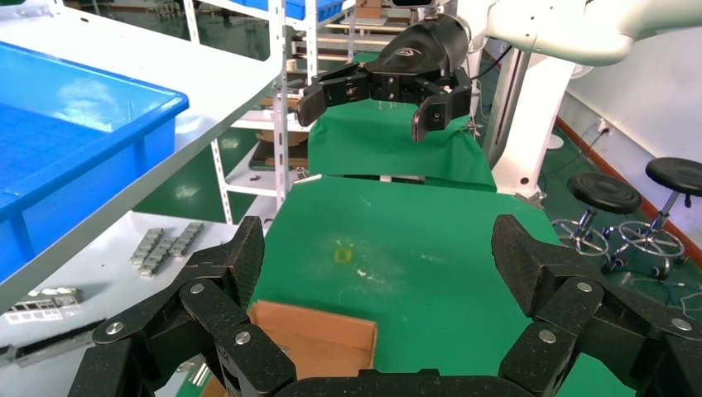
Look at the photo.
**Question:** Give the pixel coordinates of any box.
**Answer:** 319,338

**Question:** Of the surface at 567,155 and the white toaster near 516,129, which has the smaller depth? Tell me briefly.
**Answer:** I can't spot any white toaster.

